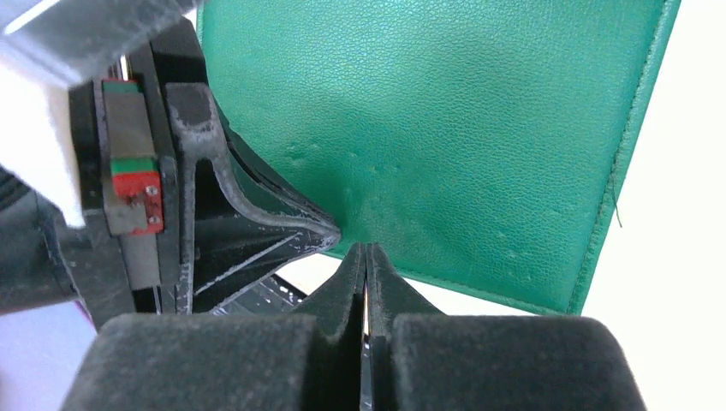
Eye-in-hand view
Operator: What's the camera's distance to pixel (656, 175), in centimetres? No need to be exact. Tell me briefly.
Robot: The camera is separated from pixel (656, 175) by 17 cm.
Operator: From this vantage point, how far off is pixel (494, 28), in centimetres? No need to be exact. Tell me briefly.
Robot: Pixel (494, 28) lies at roughly 16 cm from the camera.
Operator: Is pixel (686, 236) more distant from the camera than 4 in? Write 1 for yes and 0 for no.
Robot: 1
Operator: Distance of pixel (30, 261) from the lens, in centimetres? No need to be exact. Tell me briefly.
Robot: Pixel (30, 261) lies at roughly 9 cm from the camera.
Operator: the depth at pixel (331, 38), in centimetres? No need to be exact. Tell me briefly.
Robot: In this image, the depth of pixel (331, 38) is roughly 18 cm.
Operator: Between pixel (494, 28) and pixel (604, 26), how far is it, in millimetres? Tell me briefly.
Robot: The vector from pixel (604, 26) to pixel (494, 28) has a length of 42 mm.
